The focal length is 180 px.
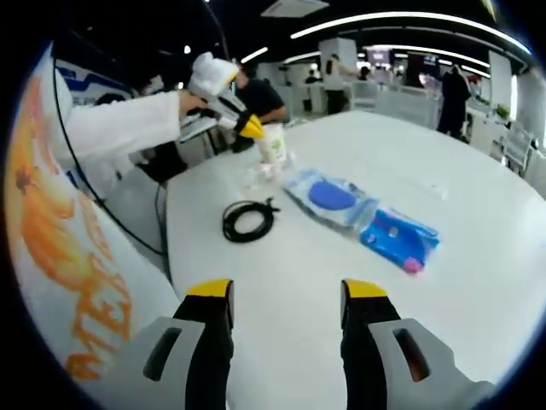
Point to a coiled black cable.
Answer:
(247, 221)

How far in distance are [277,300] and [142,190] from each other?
1.679 feet

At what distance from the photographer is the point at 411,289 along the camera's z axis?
19.3 centimetres

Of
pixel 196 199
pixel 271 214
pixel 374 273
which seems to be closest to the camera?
pixel 374 273

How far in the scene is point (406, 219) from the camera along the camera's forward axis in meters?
0.292

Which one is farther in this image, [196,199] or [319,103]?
[319,103]

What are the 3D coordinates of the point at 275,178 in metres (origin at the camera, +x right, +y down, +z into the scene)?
(-0.023, -0.058, 0.495)

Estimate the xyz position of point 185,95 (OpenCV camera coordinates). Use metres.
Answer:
(-0.182, -0.195, 0.259)

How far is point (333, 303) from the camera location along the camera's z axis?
0.703 feet

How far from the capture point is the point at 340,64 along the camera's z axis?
2.660 metres

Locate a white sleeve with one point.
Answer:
(119, 124)

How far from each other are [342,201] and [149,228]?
0.462 metres

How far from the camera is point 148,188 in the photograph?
485 mm

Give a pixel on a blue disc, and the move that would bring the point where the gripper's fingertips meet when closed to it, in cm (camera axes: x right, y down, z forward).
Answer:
(333, 197), offset (9.3, -6.0, 24.3)

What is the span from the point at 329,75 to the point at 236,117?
3587 mm

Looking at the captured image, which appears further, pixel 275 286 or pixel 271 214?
pixel 271 214

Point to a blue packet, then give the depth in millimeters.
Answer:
(399,239), 257 millimeters

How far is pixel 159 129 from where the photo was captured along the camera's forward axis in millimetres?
268

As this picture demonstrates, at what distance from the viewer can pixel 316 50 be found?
132.57 inches

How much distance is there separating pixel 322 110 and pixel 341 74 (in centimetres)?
132.6

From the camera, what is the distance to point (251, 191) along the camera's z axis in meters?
0.466
